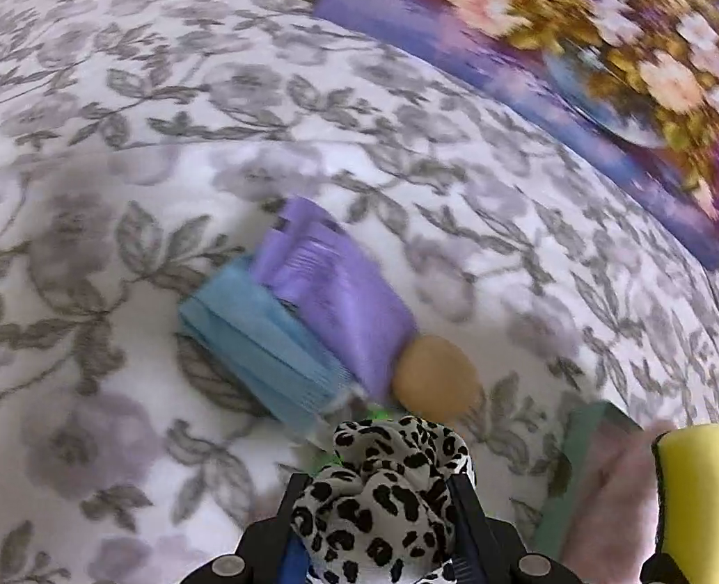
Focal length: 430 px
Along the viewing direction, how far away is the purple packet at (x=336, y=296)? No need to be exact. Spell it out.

Twenty centimetres.

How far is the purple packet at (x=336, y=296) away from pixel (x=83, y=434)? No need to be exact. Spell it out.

Fourteen centimetres.

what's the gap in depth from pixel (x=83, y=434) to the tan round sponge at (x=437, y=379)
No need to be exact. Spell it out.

Six centimetres.

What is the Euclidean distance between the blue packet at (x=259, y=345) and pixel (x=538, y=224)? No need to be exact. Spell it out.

Twenty-five centimetres.

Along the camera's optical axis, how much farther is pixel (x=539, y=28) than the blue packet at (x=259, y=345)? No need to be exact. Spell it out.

Fifteen centimetres.

